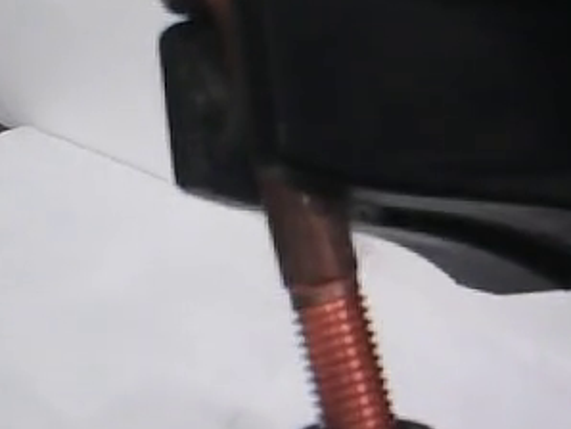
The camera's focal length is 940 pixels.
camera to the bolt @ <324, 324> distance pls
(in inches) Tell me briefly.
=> 4.4 in or so.
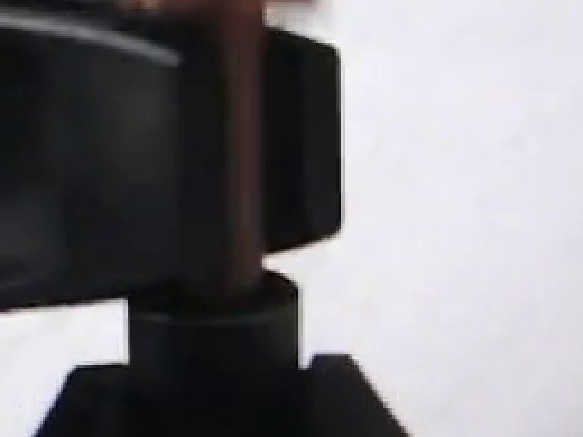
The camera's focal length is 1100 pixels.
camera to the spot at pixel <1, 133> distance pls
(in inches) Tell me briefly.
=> 4.1 in or so.
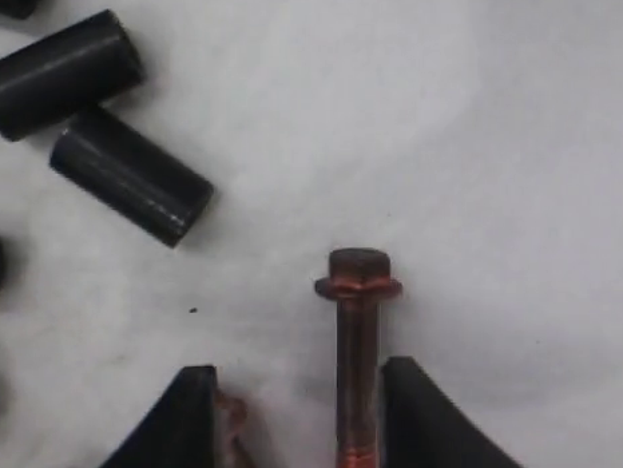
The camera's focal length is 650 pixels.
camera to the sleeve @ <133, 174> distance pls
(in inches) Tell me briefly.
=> 5.4 in or so.
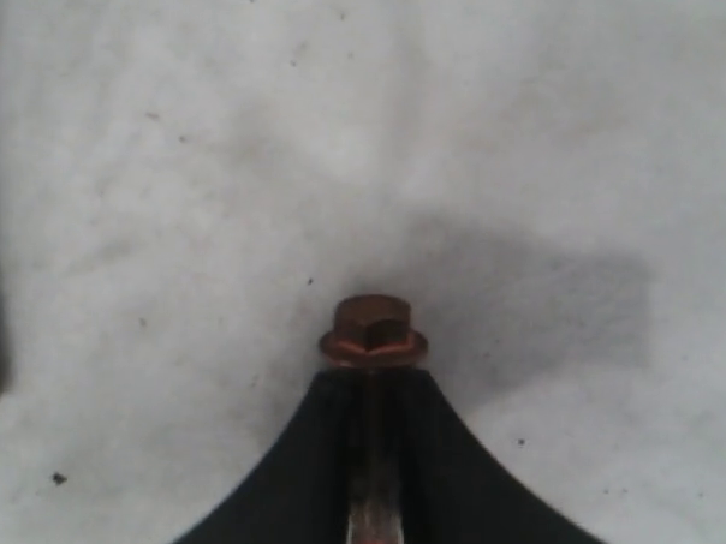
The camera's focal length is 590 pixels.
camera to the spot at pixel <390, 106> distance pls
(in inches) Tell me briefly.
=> 4.3 in or so.
